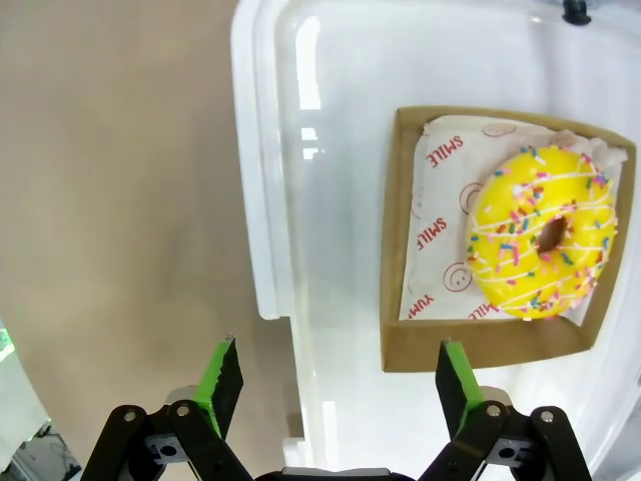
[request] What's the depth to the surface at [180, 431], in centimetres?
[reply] 8.5 centimetres
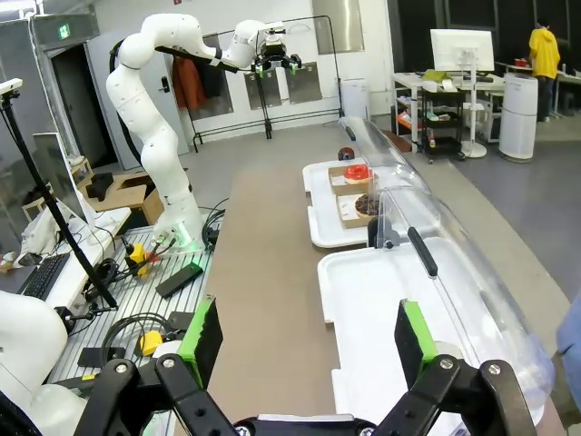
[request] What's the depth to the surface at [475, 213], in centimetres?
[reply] 221.2 centimetres
